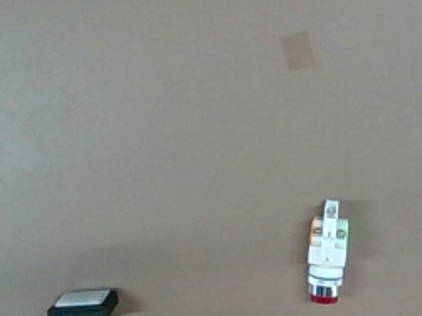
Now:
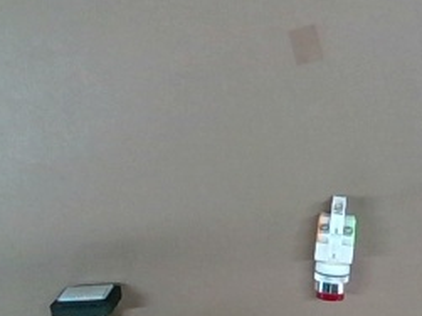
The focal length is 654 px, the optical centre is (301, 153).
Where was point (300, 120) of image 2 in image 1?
[293, 125]
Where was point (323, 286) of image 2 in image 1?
[317, 289]
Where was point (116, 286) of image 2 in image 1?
[113, 291]
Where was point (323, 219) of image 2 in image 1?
[316, 223]
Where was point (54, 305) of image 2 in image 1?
[51, 310]
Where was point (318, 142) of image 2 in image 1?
[311, 146]
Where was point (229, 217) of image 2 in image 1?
[224, 222]
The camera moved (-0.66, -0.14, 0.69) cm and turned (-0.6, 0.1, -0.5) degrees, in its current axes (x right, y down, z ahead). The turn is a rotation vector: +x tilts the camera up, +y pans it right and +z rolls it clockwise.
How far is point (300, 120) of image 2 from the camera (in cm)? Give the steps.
In image 1: (293, 125)
Lens distortion: small
Corrected for the turn = (293, 125) rotated by (0.6, -0.1, 0.5) degrees = (292, 118)
Disparity in x = 292 - 300 = -8 px, too small to triangulate
Depth: about 54.0 cm
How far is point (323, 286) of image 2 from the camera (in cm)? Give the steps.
In image 1: (317, 289)
Lens distortion: small
Corrected for the turn = (317, 289) rotated by (0.6, -0.1, 0.5) degrees = (315, 282)
Disparity in x = 315 - 323 = -8 px, too small to triangulate
Depth: about 51.6 cm
